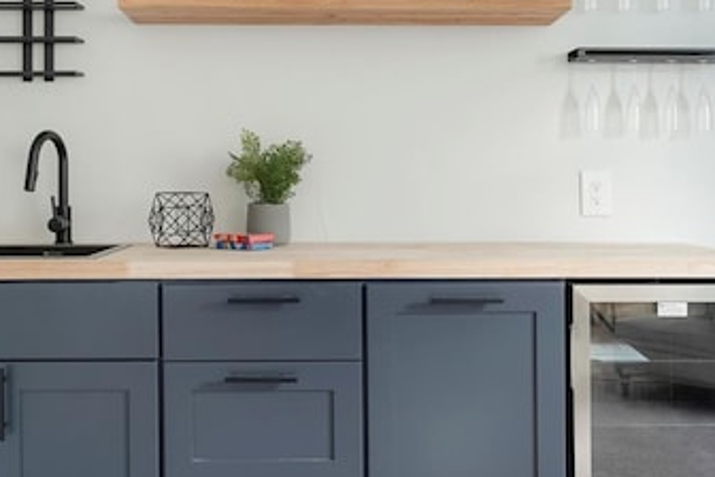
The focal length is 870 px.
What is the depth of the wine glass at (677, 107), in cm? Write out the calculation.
Edge pixels: (679, 69), (679, 137)
Physical size ~ 21.5 cm
Apparent size = 137 - 69 = 68 px
Distance = focal length * physical size / apparent size = 870 * 21.5 / 68 = 275.1 cm
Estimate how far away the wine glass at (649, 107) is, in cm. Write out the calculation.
Edge pixels: (650, 67), (648, 138)
Physical size ~ 22.5 cm
Apparent size = sqrt((650 - 648)**2 + (138 - 67)**2) = 71 px
Distance = focal length * physical size / apparent size = 870 * 22.5 / 71 = 275.7 cm
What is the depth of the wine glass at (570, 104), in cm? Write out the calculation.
Edge pixels: (571, 70), (570, 138)
Physical size ~ 21.5 cm
Apparent size = sqrt((571 - 570)**2 + (138 - 70)**2) = 68 px
Distance = focal length * physical size / apparent size = 870 * 21.5 / 68 = 275.1 cm
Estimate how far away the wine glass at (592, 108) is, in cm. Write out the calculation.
Edge pixels: (593, 82), (592, 134)
Physical size ~ 16.6 cm
Apparent size = sqrt((593 - 592)**2 + (134 - 82)**2) = 52 px
Distance = focal length * physical size / apparent size = 870 * 16.6 / 52 = 277.7 cm
